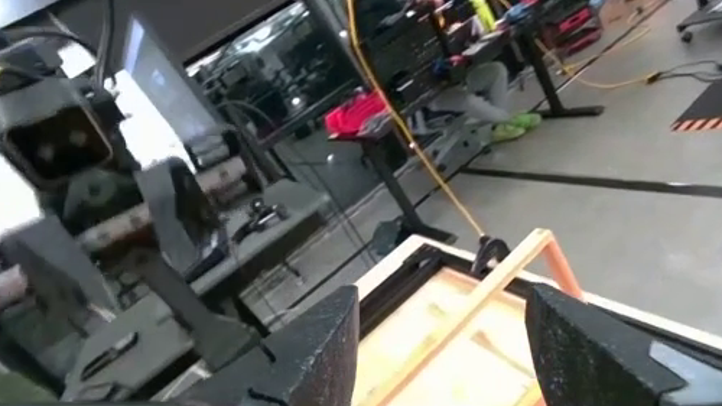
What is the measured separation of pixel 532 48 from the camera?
3296 mm

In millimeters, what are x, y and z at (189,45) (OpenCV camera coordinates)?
(-1191, -1101, 3430)

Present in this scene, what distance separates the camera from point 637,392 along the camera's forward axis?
0.195ft

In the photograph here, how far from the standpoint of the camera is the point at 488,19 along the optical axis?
3.068 m

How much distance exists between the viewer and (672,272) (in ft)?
5.339

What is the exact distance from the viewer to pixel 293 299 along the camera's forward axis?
319.7 cm

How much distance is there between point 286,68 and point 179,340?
296.5 centimetres

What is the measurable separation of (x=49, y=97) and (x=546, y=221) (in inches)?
94.35

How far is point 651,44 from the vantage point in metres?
3.685

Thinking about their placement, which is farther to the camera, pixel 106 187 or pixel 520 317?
pixel 520 317

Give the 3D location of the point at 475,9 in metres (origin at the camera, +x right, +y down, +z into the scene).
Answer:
(0.754, -1.262, 3.050)

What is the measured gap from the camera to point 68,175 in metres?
0.314

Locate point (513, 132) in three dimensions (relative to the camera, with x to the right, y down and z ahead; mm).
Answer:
(1212, -560, 3650)

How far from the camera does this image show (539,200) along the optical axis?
2633 mm

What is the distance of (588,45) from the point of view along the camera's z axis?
176.50 inches

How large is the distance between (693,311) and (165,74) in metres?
1.694

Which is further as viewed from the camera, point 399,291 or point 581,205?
point 581,205

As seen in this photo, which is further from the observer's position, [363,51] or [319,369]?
[363,51]

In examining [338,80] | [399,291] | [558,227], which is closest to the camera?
[399,291]

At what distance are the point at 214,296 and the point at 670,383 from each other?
1071 mm

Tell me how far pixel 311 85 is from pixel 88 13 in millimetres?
1512

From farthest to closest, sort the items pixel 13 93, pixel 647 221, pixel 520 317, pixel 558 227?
1. pixel 558 227
2. pixel 647 221
3. pixel 520 317
4. pixel 13 93

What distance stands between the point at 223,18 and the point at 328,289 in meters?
2.078
